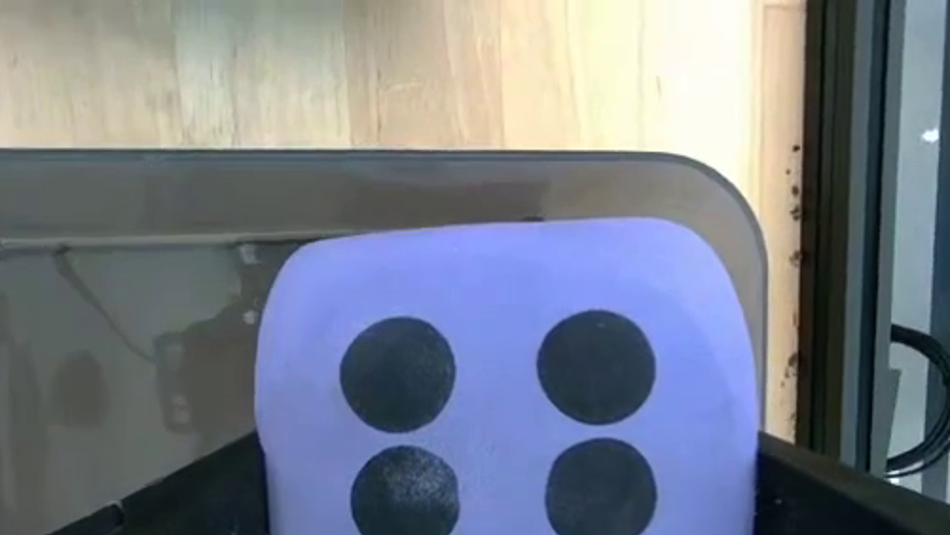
(1) Can you tell me the distance from the gripper's fingers to the purple die at pixel (x=505, y=446)?
Solution: Estimated at 0.9 inches.
